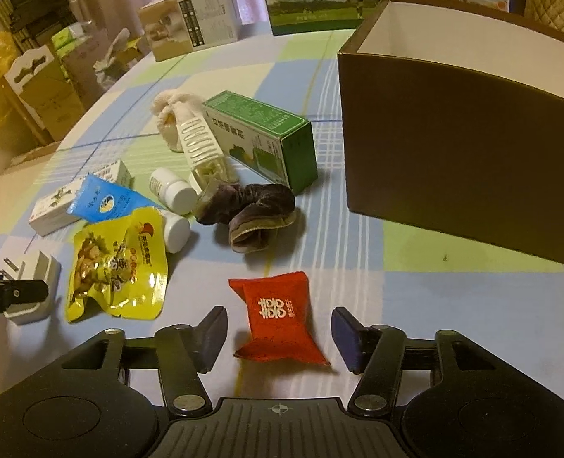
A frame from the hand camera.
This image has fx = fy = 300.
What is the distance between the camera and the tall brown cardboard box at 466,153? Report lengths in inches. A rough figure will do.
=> It's roughly 6 in from the lens.
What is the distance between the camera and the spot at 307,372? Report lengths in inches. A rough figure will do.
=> It's roughly 6 in from the lens.
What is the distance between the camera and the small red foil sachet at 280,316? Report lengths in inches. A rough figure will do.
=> It's roughly 5 in from the lens.
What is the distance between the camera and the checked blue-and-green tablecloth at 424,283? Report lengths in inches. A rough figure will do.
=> It's roughly 7 in from the lens.
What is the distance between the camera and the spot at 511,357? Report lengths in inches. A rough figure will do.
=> It's roughly 5 in from the lens.
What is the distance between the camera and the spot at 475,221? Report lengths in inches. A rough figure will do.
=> It's roughly 7 in from the lens.
